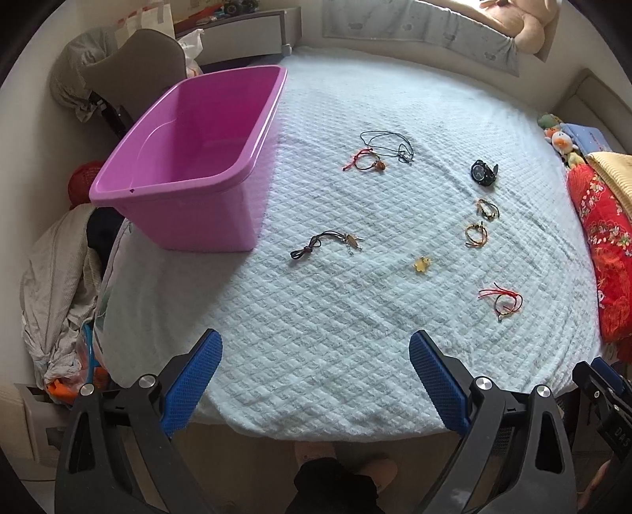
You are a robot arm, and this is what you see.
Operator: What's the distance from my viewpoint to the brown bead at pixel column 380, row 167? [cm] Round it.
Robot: 46 cm
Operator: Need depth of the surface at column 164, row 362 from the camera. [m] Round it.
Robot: 0.29 m
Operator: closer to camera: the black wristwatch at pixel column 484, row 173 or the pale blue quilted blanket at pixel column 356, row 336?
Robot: the pale blue quilted blanket
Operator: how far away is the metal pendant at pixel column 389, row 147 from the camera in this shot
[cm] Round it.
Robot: 50 cm
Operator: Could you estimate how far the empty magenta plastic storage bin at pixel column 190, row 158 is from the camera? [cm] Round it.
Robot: 46 cm
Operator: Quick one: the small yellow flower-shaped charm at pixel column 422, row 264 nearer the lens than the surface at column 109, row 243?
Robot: yes
